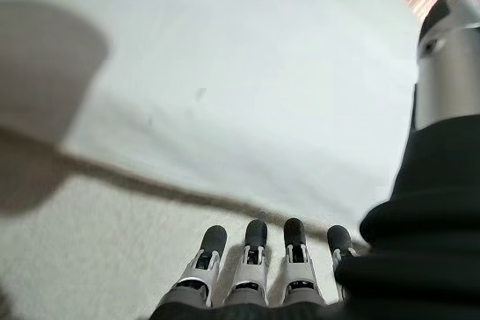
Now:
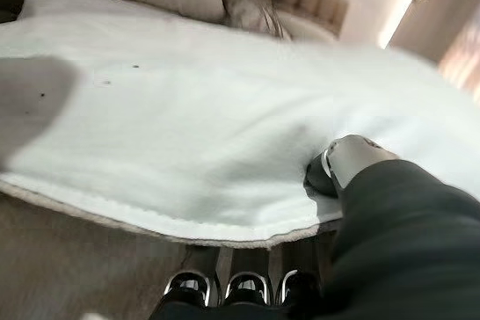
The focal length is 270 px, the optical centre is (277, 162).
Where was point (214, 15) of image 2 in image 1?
out of view
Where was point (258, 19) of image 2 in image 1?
out of view
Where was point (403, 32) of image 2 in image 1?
out of view
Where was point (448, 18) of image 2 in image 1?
out of view
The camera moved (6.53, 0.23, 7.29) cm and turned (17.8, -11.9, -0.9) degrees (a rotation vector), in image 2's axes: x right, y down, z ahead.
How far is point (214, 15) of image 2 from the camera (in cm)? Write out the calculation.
Same point in image 1: out of view, so can't triangulate
Depth ≈ 116.4 cm
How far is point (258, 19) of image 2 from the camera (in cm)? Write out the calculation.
Same point in image 1: out of view, so can't triangulate
Depth ≈ 124.5 cm
